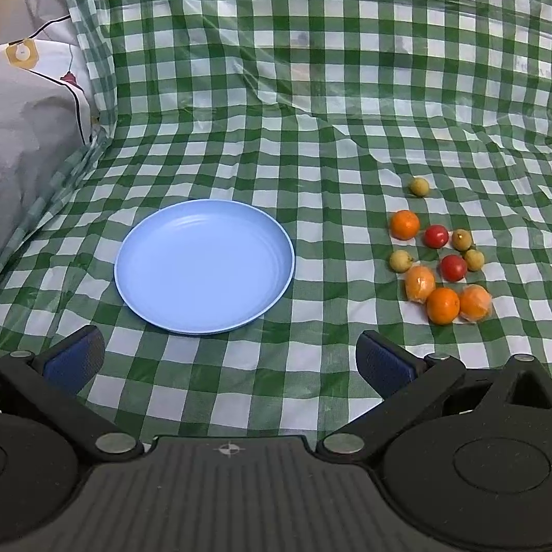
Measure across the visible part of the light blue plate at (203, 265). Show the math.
True size ≈ 19.7 cm
Edge pixels: (114, 271), (294, 263)
Size in the image = √((294 - 114)² + (271 - 263)²) = 180 px
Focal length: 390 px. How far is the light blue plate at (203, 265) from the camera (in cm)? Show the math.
Depth = focal length · true size / size in the image = 390 · 19.7 / 180 = 42.7 cm
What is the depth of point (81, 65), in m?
0.595
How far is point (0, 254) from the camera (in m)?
0.439
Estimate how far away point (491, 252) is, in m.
0.417
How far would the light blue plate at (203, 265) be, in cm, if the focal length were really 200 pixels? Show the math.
Depth = focal length · true size / size in the image = 200 · 19.7 / 180 = 21.9 cm
